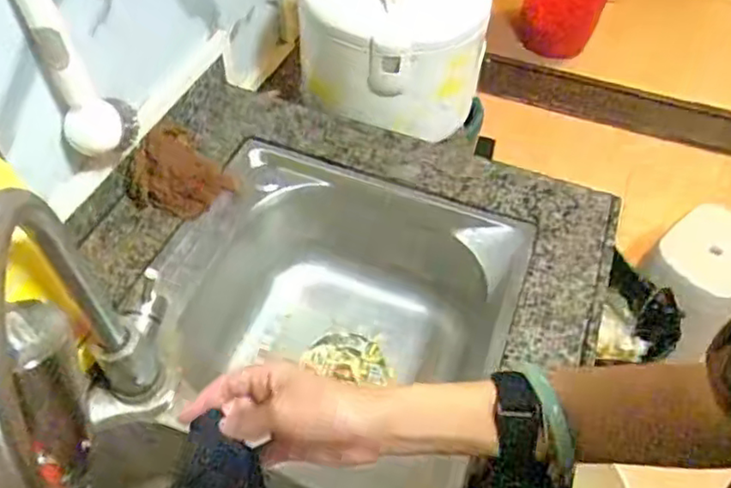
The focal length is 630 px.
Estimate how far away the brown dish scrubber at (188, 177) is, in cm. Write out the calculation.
Edge pixels: (141, 142), (207, 210)
Actual span: about 12.2 cm
Span in pixels = sqrt((207 - 141)^2 + (210 - 142)^2) = 95 px
Depth = focal length * actual span / span in pixels = 630 * 12.2 / 95 = 80.9 cm
